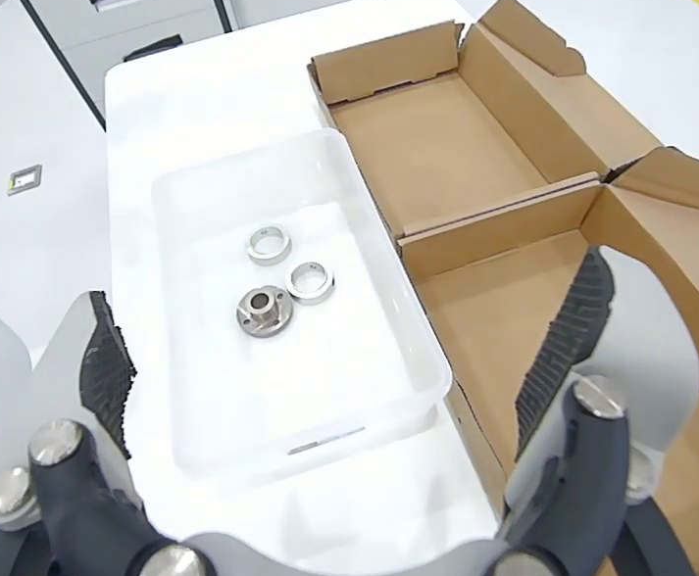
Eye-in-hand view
Now find how far pixel [386, 382] is from pixel [437, 373]. (Unit: inches) Answer in a sentence.
Going straight from pixel [437, 373] to pixel [386, 382] covers 3.8 in.
Now find how far pixel [12, 175] is from pixel [517, 365]. (Unit: inches) Answer in a sentence.
Going straight from pixel [517, 365] to pixel [12, 175] covers 71.3 in.
Now find how far pixel [525, 307] is from pixel [31, 418]. (Unit: inches) Answer in a sentence.
Going straight from pixel [31, 418] to pixel [525, 307] covers 17.0 in.
